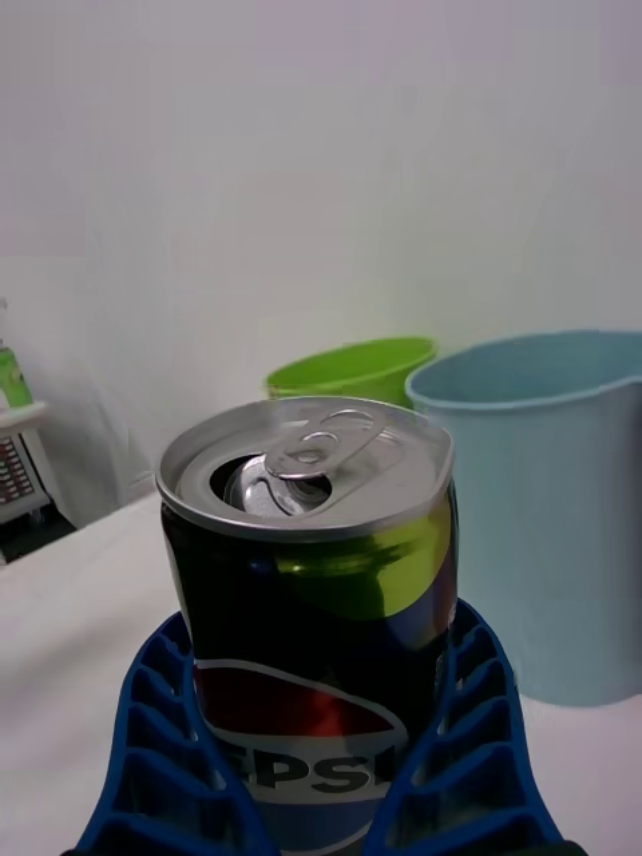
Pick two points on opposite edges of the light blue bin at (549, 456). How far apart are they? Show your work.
Real span ≈ 26.2 cm
Edge pixels: (524, 337), (524, 693)
Apparent span = 693 − 337 = 356 px
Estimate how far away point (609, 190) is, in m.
0.360
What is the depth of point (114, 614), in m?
0.596
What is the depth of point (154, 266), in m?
0.892
